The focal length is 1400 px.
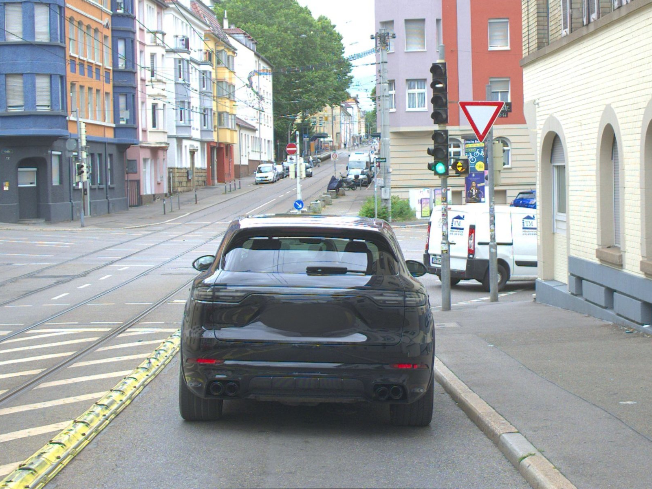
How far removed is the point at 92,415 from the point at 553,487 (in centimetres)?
463

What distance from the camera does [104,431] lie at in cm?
1026

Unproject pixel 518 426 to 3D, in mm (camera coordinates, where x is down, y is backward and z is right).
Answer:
(1367, -10569, 1459)

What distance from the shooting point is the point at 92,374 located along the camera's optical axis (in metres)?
14.6

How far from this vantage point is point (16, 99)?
2588 inches

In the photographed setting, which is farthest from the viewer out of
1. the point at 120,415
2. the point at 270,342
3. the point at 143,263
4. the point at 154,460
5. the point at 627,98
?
the point at 143,263

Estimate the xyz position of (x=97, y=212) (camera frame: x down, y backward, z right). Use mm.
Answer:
(-1731, -76048, -12430)

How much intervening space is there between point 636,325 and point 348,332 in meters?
9.53

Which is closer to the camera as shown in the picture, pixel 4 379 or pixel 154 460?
pixel 154 460

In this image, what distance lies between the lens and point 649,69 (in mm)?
17778

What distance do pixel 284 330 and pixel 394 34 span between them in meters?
70.2

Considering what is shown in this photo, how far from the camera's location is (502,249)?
27548 mm

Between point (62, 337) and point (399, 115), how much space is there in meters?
46.6

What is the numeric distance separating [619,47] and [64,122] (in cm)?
4979

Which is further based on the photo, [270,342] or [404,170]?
[404,170]

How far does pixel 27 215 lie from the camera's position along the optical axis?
6681 centimetres

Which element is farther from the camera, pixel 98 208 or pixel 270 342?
pixel 98 208

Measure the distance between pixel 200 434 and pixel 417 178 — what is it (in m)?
68.7

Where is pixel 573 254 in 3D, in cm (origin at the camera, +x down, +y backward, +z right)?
(16, -2424, 431)

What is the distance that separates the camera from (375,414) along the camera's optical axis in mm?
10653

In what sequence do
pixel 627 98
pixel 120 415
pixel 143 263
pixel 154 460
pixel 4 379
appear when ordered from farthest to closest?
pixel 143 263 > pixel 627 98 > pixel 4 379 > pixel 120 415 > pixel 154 460

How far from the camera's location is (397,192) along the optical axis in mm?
64255

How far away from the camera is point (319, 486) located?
844 cm
